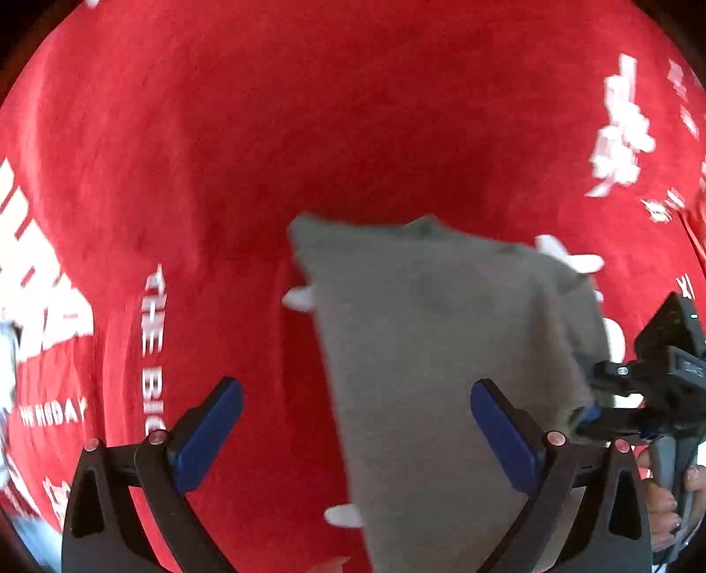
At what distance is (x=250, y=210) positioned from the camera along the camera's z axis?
197 millimetres

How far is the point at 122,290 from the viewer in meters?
0.236

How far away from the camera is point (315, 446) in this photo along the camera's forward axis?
0.193 m

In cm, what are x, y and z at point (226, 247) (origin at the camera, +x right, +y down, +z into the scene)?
(-11.5, -4.7, 22.2)

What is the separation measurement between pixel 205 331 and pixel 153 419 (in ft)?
0.374

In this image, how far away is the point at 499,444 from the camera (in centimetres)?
8.0

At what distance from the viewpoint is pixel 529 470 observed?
58mm

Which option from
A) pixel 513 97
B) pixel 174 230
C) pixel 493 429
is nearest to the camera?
pixel 493 429

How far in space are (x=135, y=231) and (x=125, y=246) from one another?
0.089 feet

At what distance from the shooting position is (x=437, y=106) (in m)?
0.146

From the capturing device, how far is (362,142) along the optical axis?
6.55 inches

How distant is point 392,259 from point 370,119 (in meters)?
0.121

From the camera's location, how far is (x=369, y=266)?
23.4 centimetres

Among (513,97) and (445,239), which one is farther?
(445,239)

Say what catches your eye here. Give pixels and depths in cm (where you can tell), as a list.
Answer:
- grey garment [446, 353]
- red cloth [265, 132]: 14.5 cm

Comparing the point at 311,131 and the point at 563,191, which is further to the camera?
the point at 563,191

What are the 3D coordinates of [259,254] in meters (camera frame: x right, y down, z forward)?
(-0.087, -0.041, 0.237)

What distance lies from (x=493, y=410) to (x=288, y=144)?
0.619 ft
